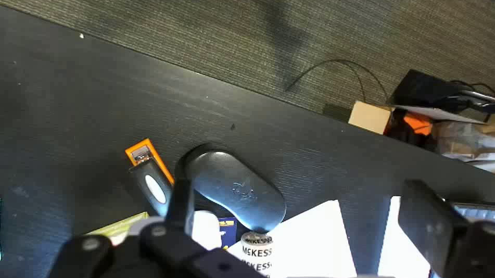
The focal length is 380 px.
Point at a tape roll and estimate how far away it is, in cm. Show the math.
Position in the image: (256, 241)
Edges: (242, 254), (273, 254)
Span in pixels = 273 - 242 = 31 px
True span ~ 4.5 cm
Distance from the camera = focal length * true span / span in pixels = 380 * 4.5 / 31 = 55.2 cm
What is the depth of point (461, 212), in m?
0.66
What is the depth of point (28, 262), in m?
0.53
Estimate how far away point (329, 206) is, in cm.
62.0
